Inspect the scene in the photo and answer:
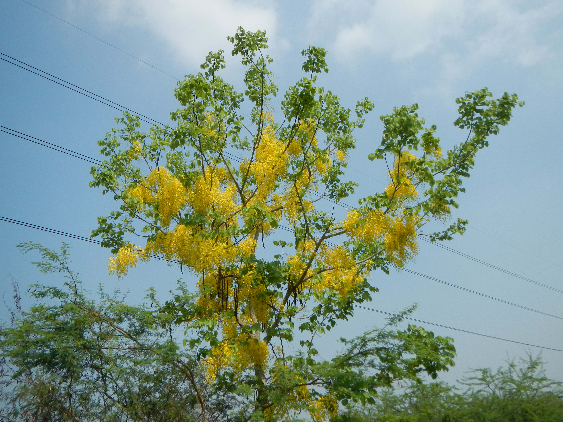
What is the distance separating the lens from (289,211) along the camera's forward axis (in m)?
6.52

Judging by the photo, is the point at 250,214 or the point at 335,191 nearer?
the point at 250,214

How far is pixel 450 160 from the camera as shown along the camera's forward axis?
596 centimetres

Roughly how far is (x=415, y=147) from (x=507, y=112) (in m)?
1.53

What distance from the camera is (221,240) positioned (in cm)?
552

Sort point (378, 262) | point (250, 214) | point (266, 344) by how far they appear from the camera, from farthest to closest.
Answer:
point (378, 262) → point (266, 344) → point (250, 214)

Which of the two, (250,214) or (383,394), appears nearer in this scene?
(250,214)

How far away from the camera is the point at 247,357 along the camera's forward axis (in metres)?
5.80

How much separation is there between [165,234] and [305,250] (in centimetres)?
225

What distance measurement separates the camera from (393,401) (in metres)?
6.22

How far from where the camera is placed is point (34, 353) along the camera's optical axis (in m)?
5.25

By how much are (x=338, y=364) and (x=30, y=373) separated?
3934mm

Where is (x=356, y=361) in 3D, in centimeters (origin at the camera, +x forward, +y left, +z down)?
(588, -105, 211)

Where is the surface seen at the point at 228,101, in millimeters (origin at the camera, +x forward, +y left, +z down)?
(6625, 838, -1740)

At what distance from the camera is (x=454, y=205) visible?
5.88m

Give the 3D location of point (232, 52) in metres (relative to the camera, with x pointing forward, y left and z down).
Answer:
(5.70, 0.67, -2.16)

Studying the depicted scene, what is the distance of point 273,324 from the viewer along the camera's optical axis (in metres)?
6.38

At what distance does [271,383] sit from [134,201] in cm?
312

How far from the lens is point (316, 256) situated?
614 centimetres

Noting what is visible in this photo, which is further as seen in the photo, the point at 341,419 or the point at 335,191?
the point at 335,191

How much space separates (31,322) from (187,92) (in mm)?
3590

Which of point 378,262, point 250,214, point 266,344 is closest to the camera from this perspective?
point 250,214

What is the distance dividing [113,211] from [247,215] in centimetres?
258
